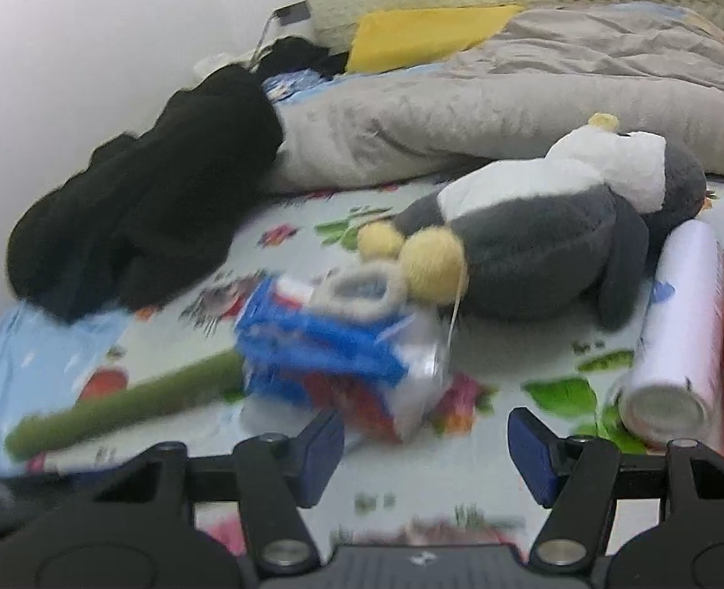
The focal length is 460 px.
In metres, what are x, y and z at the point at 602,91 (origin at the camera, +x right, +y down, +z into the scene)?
(0.294, -0.260, 0.493)

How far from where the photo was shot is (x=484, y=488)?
0.828 ft

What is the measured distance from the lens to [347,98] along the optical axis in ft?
2.360

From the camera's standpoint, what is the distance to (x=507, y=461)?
0.263 metres

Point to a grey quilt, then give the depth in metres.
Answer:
[576,98], 0.502 metres

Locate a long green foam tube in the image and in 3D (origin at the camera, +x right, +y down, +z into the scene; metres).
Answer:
[121, 408], at (-0.218, 0.098, 0.371)

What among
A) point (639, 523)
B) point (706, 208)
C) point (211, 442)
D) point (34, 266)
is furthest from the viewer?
point (34, 266)

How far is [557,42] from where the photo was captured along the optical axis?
788 mm

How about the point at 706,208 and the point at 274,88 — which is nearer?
the point at 706,208

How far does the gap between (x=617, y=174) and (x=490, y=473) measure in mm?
249

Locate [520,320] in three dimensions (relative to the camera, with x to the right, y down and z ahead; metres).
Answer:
(0.125, 0.020, 0.355)

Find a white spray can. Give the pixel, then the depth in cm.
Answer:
[680,332], 23.4 cm

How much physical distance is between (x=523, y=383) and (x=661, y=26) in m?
0.904

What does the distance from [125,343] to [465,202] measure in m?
0.399

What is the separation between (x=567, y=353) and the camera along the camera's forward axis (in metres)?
0.316

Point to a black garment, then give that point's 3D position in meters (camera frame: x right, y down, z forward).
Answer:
[152, 213], at (-0.262, -0.100, 0.536)

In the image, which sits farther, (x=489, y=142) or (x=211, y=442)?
(x=489, y=142)

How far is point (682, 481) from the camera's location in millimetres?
63

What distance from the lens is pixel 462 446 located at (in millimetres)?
281

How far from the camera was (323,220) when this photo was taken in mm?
595

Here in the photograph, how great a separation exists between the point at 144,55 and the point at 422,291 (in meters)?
1.724
